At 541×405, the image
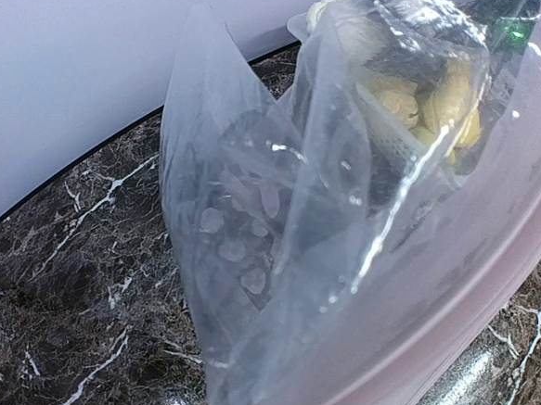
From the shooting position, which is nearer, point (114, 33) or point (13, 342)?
point (13, 342)

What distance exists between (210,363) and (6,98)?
0.433m

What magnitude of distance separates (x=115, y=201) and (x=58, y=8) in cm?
27.7

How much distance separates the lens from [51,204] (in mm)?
399

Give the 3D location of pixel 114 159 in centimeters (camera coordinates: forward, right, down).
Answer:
(43.2, -23.1, -6.5)

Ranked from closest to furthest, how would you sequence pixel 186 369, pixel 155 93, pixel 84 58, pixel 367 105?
pixel 186 369 → pixel 367 105 → pixel 84 58 → pixel 155 93

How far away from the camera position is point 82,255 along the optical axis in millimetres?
358

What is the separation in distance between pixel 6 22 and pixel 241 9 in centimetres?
36.2

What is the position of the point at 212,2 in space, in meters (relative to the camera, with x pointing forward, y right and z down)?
(0.426, -0.086, -0.315)

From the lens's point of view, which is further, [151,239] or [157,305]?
[151,239]

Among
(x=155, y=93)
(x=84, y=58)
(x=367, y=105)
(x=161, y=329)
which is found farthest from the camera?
(x=155, y=93)

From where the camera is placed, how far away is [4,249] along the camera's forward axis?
363 millimetres

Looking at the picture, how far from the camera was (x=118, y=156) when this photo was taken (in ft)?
1.427

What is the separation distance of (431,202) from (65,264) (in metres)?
0.447

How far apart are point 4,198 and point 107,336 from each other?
31.6 centimetres

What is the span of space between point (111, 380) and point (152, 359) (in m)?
0.058

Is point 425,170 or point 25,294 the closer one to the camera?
point 425,170

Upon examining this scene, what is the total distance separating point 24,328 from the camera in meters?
0.306

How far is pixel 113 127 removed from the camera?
471 mm

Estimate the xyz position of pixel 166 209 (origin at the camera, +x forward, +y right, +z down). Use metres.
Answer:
(0.373, -0.126, 0.009)

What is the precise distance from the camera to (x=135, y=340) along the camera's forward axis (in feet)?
1.001

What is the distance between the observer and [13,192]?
0.406 meters

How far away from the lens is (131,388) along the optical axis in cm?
27.7
